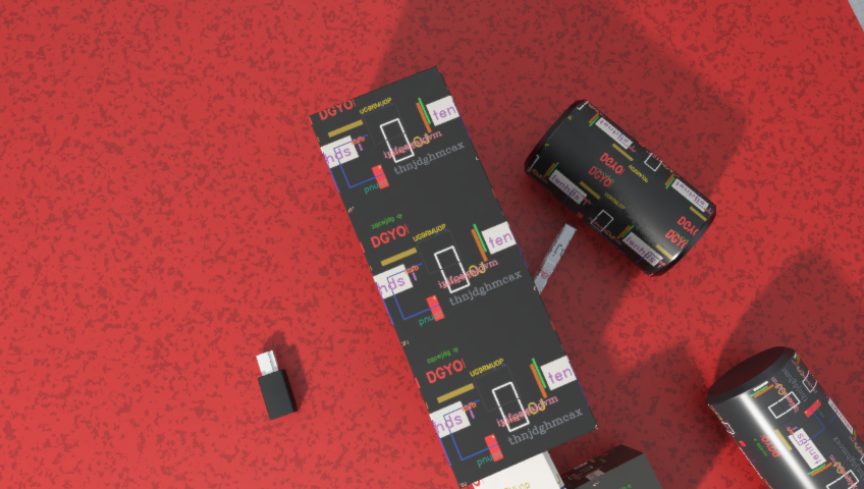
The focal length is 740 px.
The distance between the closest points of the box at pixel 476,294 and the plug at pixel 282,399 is 0.09 m.
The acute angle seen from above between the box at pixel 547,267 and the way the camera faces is 31 degrees.
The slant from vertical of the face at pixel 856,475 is 79 degrees.
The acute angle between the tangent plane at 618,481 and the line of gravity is 90 degrees.
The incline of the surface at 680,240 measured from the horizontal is 21 degrees.
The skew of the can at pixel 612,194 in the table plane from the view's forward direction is 48 degrees.
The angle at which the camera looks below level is 80 degrees.
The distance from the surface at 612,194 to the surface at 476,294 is 0.14 m.
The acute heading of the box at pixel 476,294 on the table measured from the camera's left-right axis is 67 degrees.
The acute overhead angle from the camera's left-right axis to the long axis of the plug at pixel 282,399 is 71 degrees.
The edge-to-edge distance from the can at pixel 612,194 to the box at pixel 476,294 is 0.04 m.
